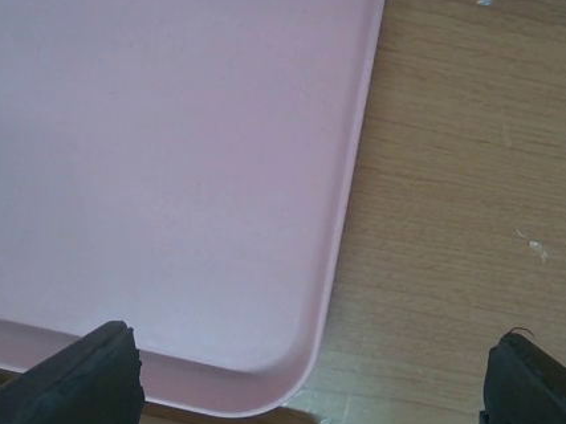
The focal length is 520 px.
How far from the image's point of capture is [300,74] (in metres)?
0.173

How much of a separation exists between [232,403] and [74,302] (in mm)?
72

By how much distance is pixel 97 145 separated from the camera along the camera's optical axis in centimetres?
19.0

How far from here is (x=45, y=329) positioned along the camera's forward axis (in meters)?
0.210

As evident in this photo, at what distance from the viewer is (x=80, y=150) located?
0.191m

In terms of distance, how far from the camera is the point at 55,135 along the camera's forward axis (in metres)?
0.191

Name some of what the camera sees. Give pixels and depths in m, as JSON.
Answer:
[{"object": "wooden table", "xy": [550, 121], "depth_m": 0.165}]

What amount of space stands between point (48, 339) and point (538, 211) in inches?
7.41

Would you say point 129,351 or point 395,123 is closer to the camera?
point 129,351

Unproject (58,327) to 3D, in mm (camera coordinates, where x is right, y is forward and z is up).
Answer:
(-87, 209, -45)

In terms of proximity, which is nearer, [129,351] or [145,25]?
[129,351]

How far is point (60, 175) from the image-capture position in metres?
0.195

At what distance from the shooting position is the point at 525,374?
3.01 inches

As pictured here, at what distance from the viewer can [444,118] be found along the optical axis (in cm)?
17.0

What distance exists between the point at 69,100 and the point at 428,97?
0.127 metres

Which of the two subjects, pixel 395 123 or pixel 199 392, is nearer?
pixel 395 123

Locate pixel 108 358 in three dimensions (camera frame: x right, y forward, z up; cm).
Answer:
(-2.7, 8.2, -2.2)

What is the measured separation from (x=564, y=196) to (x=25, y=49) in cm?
19.5
